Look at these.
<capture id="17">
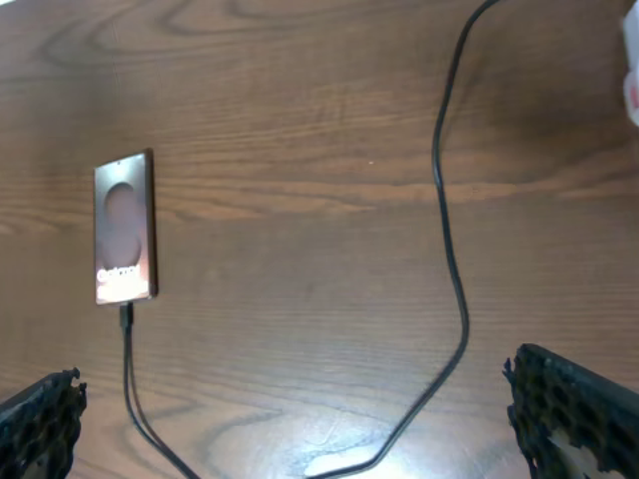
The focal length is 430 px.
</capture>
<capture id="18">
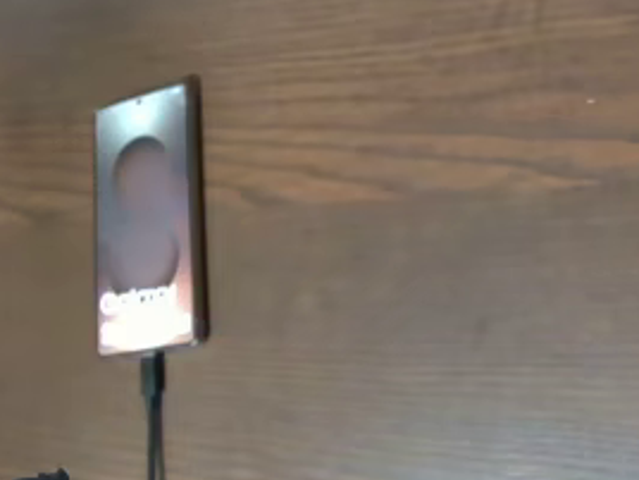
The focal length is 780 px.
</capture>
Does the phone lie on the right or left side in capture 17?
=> left
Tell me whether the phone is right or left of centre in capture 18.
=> left
